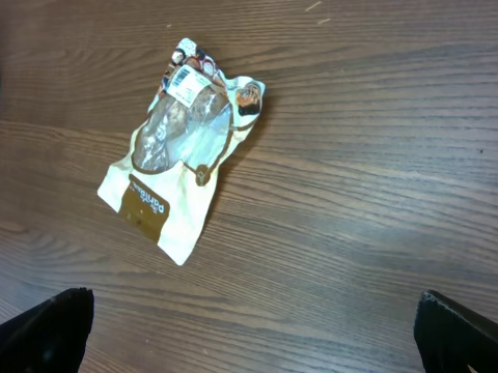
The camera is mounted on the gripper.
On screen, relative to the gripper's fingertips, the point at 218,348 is lower.
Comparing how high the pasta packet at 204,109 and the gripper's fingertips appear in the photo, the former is higher.
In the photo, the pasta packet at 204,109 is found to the left of the gripper.
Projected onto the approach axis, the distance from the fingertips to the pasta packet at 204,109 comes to 11.4 inches.
